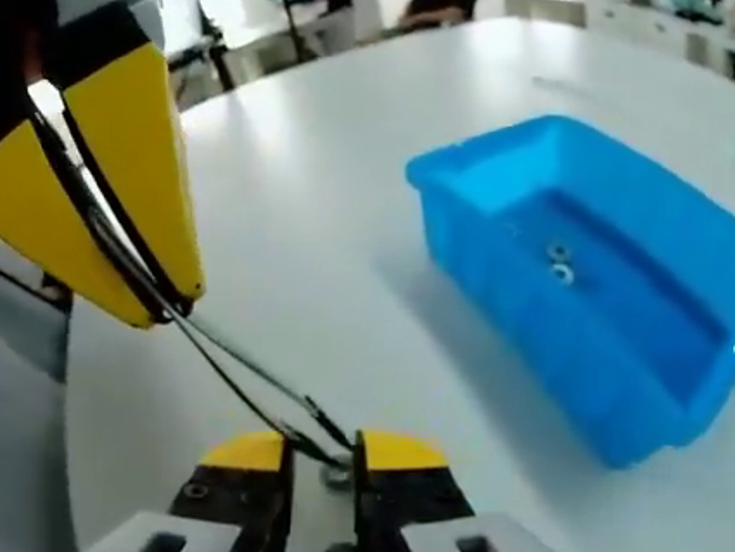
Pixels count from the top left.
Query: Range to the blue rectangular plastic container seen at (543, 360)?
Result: I'd say 13.5cm.
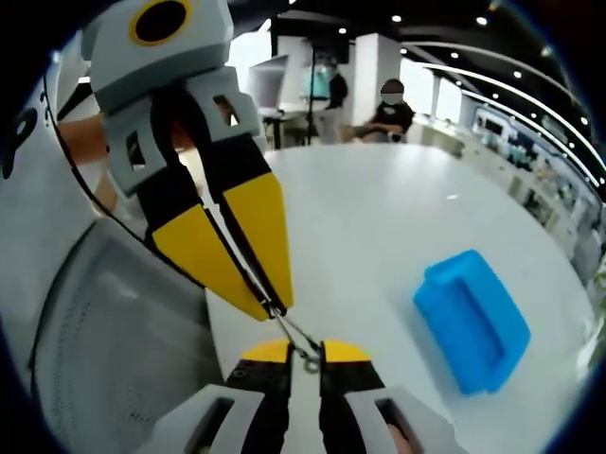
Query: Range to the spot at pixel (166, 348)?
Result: I'd say 15.3cm.
